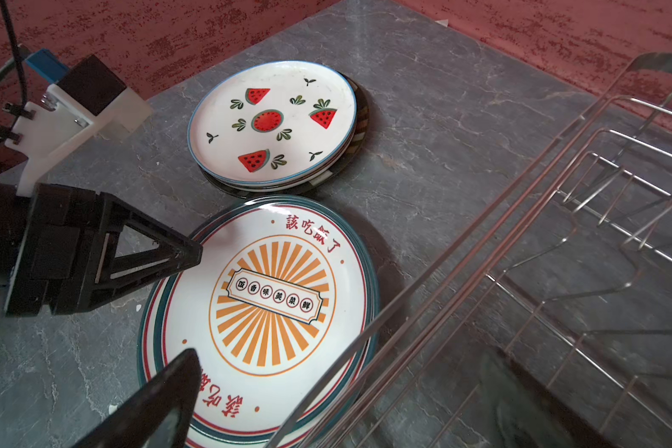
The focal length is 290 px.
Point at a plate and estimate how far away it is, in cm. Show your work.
Position in the image: (273, 122)
Opposite edges: (188, 133), (354, 114)
Size in pixels = √((354 - 188)² + (133 - 114)²) = 167 px
Real size ≈ 20.3 cm
Distance from the camera = focal length × real size / size in pixels = 290 × 20.3 / 167 = 35.3 cm
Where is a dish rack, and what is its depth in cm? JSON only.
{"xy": [592, 276], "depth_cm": 24.6}
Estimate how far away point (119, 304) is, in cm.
29.0
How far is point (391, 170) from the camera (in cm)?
33.6
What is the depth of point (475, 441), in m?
0.200
